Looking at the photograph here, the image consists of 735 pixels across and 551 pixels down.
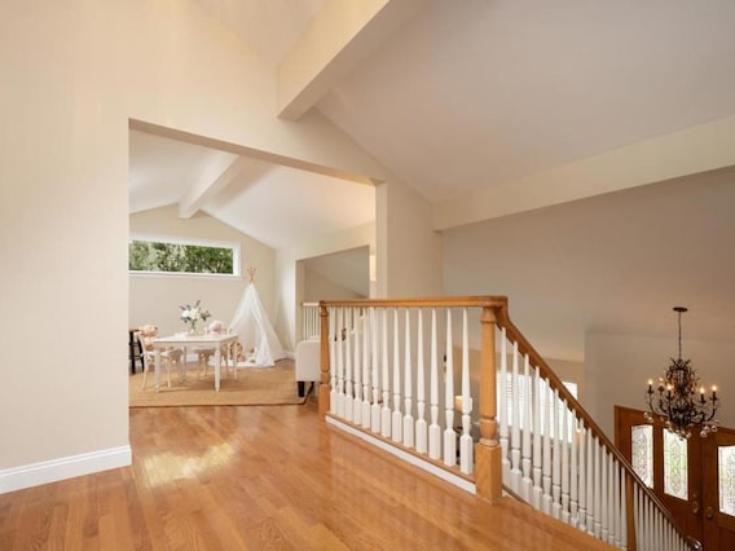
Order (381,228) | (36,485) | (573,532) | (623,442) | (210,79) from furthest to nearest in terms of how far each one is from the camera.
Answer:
(623,442) → (381,228) → (210,79) → (36,485) → (573,532)

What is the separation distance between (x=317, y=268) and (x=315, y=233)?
1.47 metres

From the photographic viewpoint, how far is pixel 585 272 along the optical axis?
12.9ft

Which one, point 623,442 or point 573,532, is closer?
point 573,532

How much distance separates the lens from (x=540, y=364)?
2.15 m

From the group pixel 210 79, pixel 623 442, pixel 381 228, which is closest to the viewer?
pixel 210 79

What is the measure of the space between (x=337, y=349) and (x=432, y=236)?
1.77 m

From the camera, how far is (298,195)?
5453 millimetres

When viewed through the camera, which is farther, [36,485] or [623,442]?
[623,442]

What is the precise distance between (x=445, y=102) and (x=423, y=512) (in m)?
2.70

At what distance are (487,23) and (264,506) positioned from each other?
9.66 feet

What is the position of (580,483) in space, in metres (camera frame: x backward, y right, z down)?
(-2.48, 1.32, 1.29)

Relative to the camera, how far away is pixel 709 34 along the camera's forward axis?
6.51 feet

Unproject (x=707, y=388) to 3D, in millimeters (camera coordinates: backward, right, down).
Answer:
(-4711, 3971, 1326)

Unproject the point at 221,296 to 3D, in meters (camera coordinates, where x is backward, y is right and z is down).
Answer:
(-7.52, -2.85, 0.42)

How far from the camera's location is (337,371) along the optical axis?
3153 millimetres

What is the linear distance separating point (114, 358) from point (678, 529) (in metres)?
4.75

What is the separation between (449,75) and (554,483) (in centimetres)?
268

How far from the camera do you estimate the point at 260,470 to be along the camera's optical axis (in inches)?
89.9

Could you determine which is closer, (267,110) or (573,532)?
(573,532)

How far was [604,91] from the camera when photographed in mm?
2416

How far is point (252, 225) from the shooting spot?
725 cm

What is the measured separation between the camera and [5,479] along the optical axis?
200 centimetres
